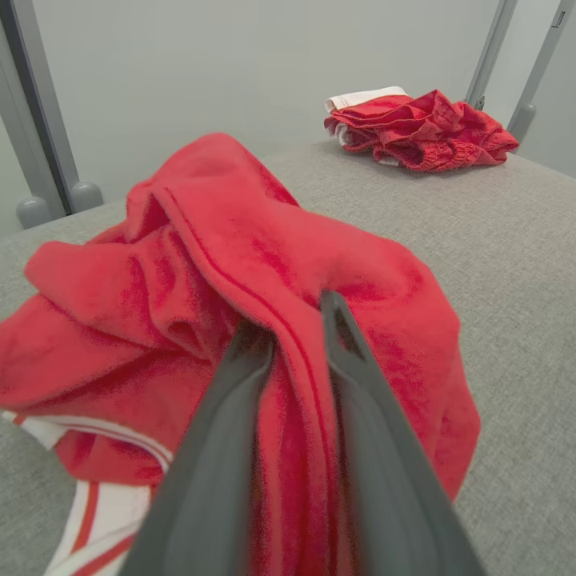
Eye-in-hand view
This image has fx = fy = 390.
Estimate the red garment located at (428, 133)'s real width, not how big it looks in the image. I'd estimate 6.1 cm.
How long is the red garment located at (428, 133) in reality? My estimate is 14.4 cm.
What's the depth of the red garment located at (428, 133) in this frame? 33.4 cm.
